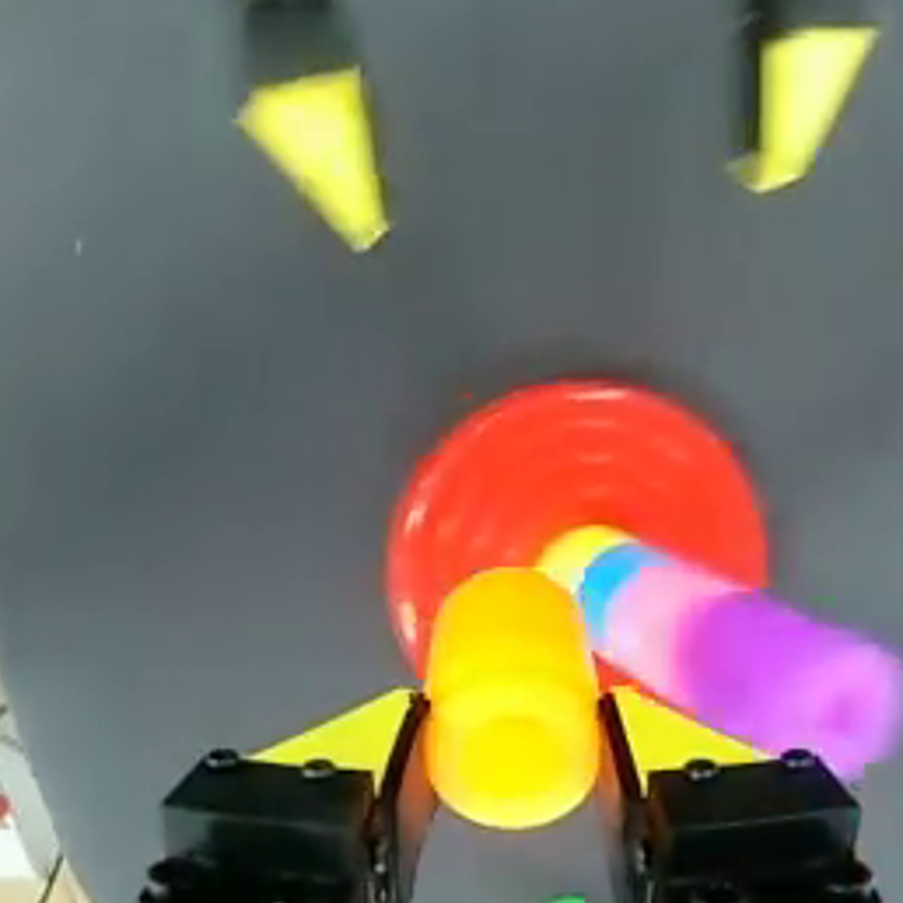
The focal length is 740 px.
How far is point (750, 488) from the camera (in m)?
0.360
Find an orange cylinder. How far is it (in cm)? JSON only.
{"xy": [509, 670], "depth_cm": 10.1}
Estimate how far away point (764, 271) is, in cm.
36.4
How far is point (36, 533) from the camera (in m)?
0.292
